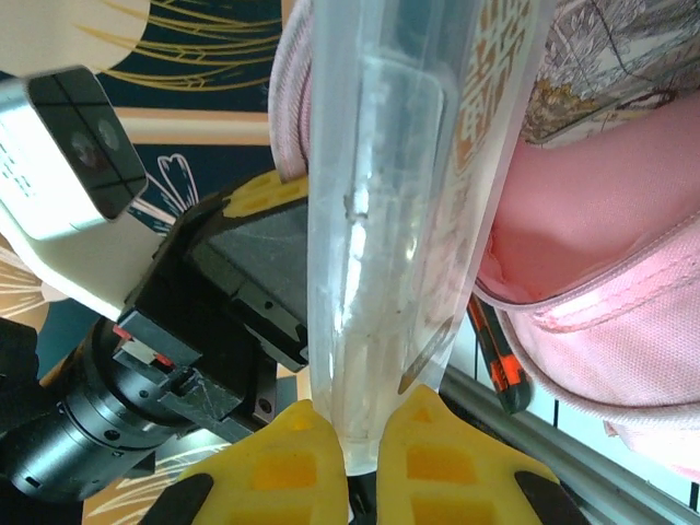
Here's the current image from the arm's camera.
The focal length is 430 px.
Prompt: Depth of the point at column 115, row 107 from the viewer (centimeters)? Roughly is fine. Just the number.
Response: 53

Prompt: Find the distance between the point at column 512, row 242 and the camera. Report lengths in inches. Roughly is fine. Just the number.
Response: 7

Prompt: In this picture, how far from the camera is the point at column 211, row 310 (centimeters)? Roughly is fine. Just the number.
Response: 14

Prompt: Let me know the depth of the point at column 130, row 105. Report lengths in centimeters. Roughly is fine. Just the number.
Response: 53

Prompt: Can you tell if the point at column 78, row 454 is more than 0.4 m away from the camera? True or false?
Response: false

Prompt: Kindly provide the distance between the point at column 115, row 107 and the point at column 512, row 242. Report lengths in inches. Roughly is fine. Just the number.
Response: 21

